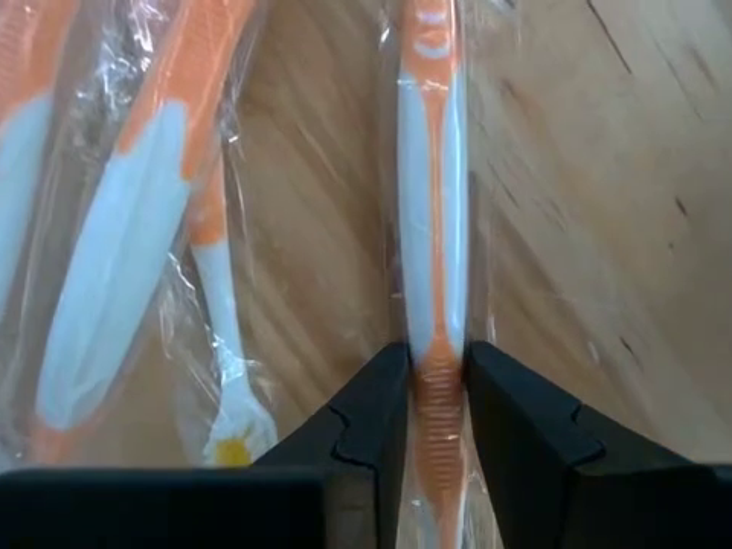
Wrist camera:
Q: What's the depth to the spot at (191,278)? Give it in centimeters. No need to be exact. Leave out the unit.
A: 10
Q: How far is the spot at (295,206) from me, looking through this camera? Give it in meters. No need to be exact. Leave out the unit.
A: 0.10
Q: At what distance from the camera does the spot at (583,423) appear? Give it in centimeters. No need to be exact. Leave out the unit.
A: 7
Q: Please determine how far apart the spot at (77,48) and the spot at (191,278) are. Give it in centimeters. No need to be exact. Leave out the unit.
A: 5
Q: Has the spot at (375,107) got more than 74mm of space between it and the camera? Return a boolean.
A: True
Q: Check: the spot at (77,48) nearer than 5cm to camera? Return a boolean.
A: False
